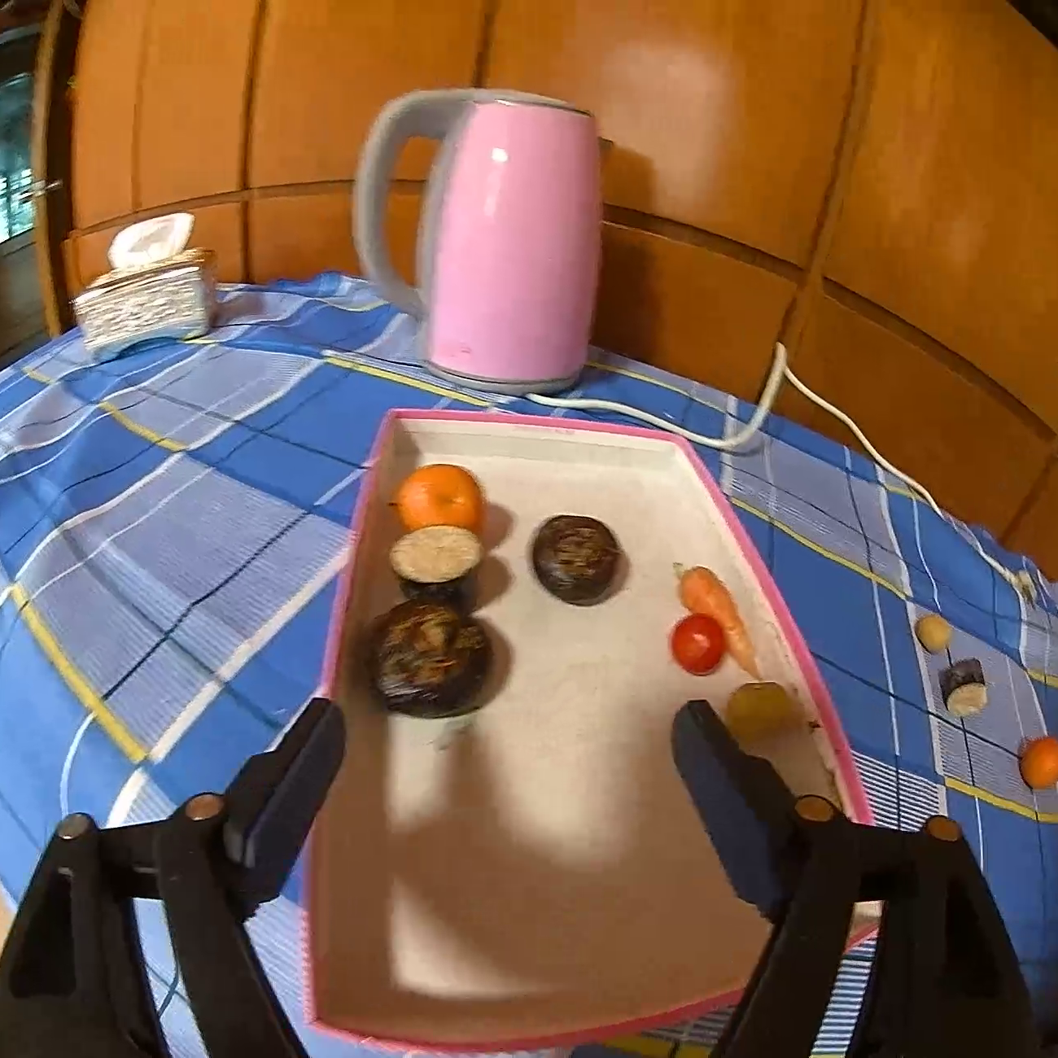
the small orange citrus fruit at (x=440, y=494) est. width ... 41 mm
which nearer the pink kettle or the tissue box at (x=165, y=299) ... the pink kettle
range to the small orange citrus fruit at (x=440, y=494) ... 223 mm
the shallow pink-rimmed rectangular tray z-depth ... 140 mm
